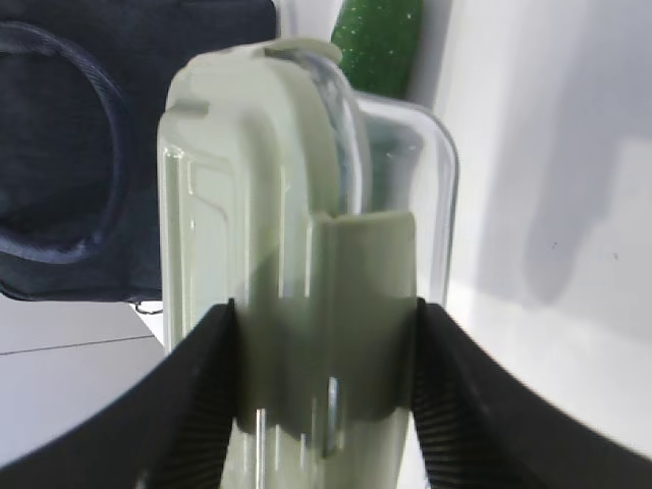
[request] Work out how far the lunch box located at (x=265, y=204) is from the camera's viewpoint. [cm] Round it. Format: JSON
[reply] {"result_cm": 9}
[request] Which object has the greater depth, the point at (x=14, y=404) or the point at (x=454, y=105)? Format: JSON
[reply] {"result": "point at (x=14, y=404)"}
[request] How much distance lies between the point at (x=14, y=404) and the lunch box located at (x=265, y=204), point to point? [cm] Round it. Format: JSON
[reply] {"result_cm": 126}
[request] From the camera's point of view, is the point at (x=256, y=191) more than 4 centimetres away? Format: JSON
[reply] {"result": true}
